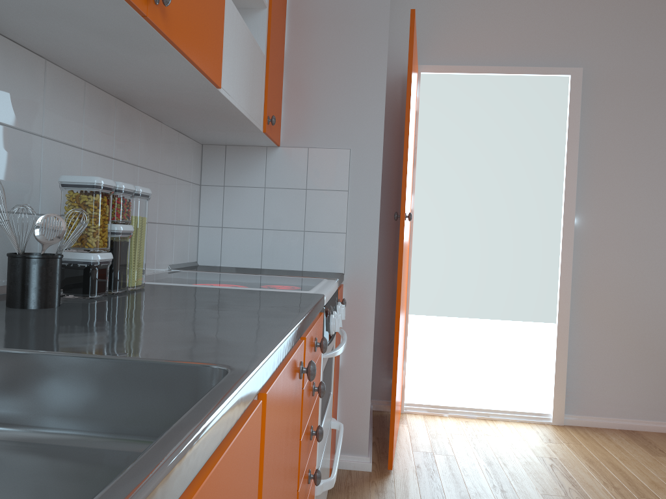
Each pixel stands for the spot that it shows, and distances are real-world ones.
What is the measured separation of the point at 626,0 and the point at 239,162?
2.45 meters

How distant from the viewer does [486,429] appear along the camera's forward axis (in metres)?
3.17

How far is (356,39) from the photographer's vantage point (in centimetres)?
254

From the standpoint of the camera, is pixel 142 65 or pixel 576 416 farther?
pixel 576 416

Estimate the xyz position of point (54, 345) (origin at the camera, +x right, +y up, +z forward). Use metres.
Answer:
(-0.34, -0.13, 0.74)

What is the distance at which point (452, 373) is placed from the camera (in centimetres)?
928

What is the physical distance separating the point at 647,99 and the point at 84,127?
3090mm

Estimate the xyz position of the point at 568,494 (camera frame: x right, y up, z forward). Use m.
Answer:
(1.05, -1.04, 2.39)

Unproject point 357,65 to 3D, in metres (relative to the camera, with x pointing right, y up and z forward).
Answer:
(0.18, 0.78, 2.54)

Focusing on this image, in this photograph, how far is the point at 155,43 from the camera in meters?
1.22

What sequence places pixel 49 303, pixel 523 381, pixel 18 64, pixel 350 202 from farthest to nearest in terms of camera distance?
pixel 523 381
pixel 350 202
pixel 18 64
pixel 49 303

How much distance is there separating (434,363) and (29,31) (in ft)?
31.3

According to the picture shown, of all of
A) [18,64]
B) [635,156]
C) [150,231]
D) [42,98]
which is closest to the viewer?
[18,64]

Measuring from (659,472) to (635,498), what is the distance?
41 centimetres

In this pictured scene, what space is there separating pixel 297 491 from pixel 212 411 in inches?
29.9

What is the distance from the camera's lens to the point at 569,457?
282cm

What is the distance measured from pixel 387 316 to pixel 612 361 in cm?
130

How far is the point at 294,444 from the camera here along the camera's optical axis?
3.46 ft

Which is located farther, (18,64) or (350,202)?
(350,202)

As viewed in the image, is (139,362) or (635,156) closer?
(139,362)

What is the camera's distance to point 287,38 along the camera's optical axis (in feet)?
8.43

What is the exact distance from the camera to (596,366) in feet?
10.9

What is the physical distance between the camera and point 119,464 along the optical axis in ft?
2.13
